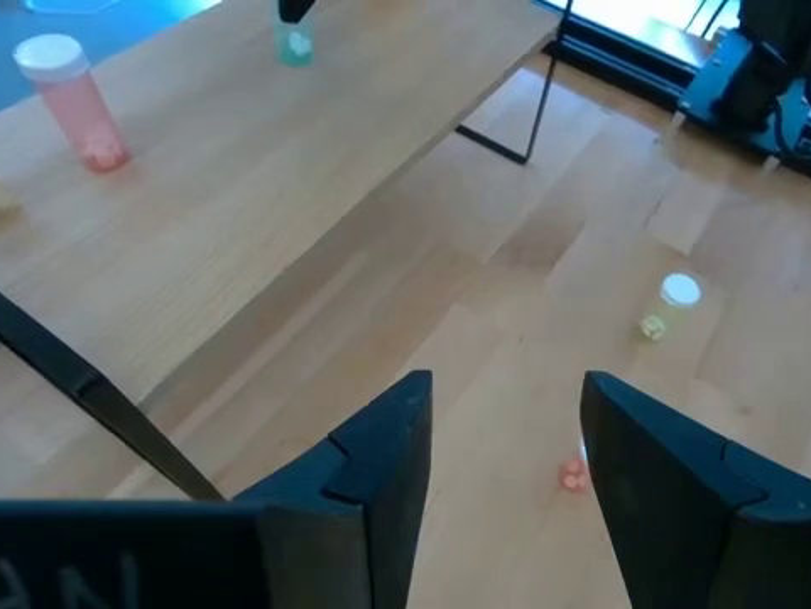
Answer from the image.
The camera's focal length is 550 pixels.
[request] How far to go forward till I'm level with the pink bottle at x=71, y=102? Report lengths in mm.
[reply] Looks like 172 mm.
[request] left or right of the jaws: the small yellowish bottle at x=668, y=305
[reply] Right!
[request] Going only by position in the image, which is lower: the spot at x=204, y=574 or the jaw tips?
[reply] The spot at x=204, y=574 is lower in the image.
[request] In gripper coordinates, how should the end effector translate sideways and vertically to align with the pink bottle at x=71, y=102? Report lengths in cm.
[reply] Move the gripper 18.9 cm left and 6.0 cm up.
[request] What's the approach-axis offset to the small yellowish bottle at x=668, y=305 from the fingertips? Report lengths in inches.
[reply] Close to 11.3 in.
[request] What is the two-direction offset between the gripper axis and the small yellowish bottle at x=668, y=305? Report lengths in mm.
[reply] You'd move 148 mm right and 80 mm down.
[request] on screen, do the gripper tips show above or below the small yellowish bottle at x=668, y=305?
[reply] The gripper tips appear below the small yellowish bottle at x=668, y=305 in the camera image.
